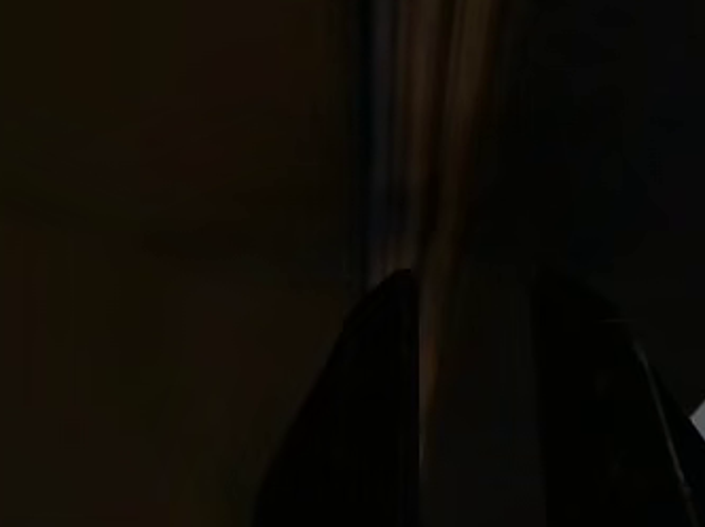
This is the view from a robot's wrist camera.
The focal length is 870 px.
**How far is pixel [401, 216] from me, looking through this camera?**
roughly 10.5 cm

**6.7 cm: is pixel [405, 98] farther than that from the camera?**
yes

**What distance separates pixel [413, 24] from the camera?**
roughly 8.2 cm

